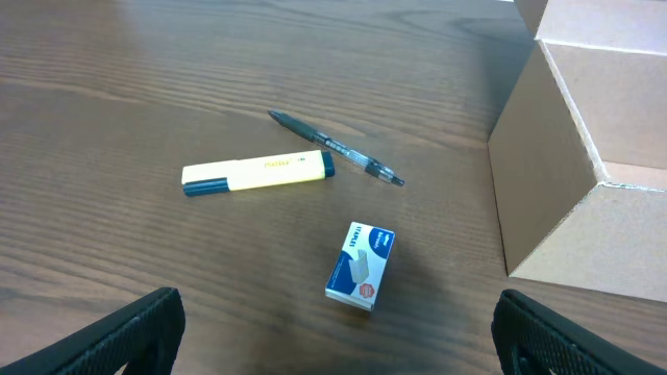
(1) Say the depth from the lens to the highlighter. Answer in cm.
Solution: 26.7
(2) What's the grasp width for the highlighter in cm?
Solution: 2.2
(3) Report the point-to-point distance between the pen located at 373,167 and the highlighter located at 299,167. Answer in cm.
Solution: 6.1
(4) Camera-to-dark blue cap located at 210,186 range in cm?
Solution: 25.7
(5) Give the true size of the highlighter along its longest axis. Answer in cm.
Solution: 11.6
